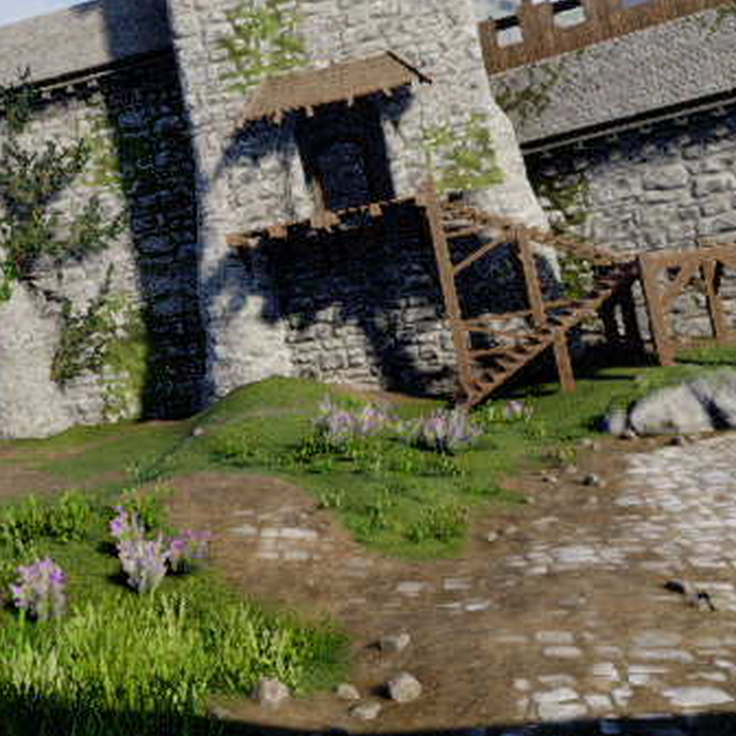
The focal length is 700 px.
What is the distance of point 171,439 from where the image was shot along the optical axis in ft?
74.4

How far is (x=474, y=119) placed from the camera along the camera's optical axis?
22.3m

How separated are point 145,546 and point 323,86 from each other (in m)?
17.1

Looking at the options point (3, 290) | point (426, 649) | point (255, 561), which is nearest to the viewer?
point (426, 649)

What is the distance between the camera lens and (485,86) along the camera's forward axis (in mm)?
22289

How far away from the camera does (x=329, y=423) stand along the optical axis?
53.6 feet

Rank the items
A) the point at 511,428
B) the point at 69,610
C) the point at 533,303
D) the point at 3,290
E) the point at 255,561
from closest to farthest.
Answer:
the point at 69,610 → the point at 255,561 → the point at 511,428 → the point at 533,303 → the point at 3,290

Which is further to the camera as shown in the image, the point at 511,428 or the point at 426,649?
the point at 511,428

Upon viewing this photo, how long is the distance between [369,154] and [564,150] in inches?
264

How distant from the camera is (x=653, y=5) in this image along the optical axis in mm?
23222

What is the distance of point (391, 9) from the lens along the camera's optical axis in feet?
72.1

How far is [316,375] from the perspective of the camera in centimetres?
2193

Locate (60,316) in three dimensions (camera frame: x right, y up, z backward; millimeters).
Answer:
(-12264, 2023, -26350)

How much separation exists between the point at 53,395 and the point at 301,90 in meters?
15.1

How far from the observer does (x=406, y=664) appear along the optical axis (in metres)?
6.82

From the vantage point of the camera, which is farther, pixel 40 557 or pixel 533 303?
pixel 533 303

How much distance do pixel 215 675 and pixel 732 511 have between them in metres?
7.65

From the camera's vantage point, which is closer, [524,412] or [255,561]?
[255,561]

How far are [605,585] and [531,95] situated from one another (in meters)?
19.8

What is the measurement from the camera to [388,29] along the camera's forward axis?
2205 centimetres

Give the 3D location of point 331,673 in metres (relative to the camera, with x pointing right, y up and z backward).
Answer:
(-0.39, -2.83, -6.92)

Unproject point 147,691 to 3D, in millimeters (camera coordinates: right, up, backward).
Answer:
(-1670, -2400, -5323)

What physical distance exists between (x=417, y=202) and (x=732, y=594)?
575 inches
